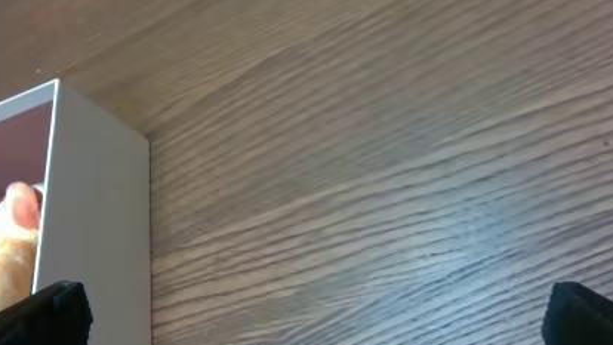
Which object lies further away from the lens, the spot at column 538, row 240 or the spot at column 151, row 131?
The spot at column 151, row 131.

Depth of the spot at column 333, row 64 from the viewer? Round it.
34 centimeters.

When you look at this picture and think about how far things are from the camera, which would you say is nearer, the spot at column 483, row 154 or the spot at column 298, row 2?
The spot at column 483, row 154.

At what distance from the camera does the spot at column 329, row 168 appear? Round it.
31 centimeters.

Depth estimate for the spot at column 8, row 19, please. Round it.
52 centimeters.

